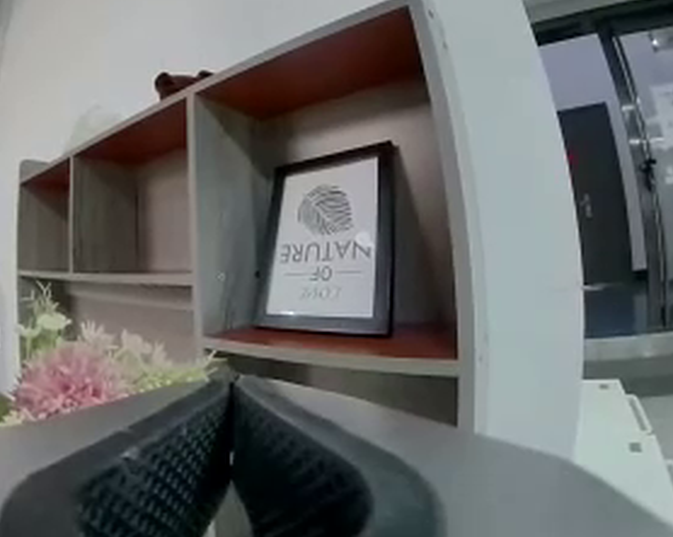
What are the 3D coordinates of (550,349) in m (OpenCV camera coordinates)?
(0.235, 0.092, 0.405)

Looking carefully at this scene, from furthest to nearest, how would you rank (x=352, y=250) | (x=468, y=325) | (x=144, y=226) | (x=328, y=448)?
(x=144, y=226)
(x=352, y=250)
(x=468, y=325)
(x=328, y=448)

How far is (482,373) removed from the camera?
34.4cm

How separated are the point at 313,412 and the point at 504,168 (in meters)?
0.404

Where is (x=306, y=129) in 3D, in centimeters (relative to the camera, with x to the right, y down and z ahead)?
(-3.6, -19.2, 48.7)

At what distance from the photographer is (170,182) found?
0.616 m

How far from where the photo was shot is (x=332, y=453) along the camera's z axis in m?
0.077

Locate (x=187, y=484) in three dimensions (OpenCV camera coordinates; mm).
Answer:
(-33, 56, 83)

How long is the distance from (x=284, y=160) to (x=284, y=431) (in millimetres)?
459

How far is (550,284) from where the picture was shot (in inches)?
15.87

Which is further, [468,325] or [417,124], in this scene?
[417,124]

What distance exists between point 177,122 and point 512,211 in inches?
18.38

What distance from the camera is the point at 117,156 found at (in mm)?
582

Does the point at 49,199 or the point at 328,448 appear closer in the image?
the point at 328,448

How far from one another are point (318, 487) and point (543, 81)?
1.563 feet

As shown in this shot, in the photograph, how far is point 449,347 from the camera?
342 mm

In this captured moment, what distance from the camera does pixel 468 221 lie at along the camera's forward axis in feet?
1.010

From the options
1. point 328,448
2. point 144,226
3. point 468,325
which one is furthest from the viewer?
point 144,226

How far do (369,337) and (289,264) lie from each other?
0.131 m

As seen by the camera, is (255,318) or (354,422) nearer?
(354,422)

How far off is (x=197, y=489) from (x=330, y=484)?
37 mm

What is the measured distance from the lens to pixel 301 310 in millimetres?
438

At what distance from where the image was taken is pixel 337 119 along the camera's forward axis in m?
0.469
